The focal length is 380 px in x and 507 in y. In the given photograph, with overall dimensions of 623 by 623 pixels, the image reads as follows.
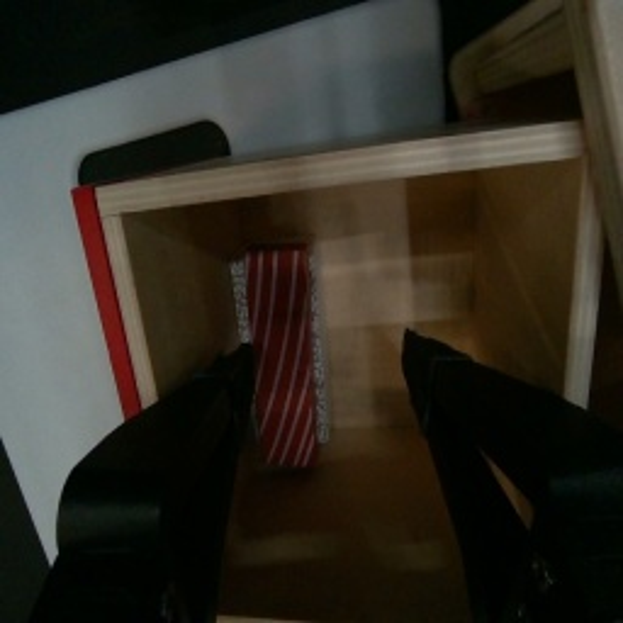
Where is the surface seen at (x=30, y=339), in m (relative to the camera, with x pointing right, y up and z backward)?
(-0.166, -0.012, -0.223)

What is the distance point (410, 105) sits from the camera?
0.173 meters

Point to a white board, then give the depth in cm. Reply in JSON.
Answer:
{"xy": [244, 88], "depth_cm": 17.9}

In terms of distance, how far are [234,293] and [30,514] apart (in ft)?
0.687

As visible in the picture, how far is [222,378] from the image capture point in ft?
0.367

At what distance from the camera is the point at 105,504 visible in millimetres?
70

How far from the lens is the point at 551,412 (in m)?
0.084

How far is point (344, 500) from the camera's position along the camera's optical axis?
0.168 meters

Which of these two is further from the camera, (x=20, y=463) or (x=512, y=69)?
(x=20, y=463)

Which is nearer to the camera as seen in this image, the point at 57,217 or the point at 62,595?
the point at 62,595

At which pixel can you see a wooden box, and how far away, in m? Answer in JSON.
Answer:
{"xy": [368, 159], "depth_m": 0.091}

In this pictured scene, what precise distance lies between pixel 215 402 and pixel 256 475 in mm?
91

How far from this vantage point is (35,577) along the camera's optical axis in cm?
27.1

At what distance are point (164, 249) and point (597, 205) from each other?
0.117 metres

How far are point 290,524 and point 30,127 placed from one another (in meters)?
0.197

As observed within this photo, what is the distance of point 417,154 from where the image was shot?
8.9 centimetres

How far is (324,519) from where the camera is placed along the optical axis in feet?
0.524

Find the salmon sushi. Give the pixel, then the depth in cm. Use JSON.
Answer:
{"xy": [283, 349], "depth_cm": 16.7}

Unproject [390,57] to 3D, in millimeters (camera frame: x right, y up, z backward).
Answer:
(36, 85, -169)

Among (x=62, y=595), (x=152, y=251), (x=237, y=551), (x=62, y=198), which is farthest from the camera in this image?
(x=62, y=198)
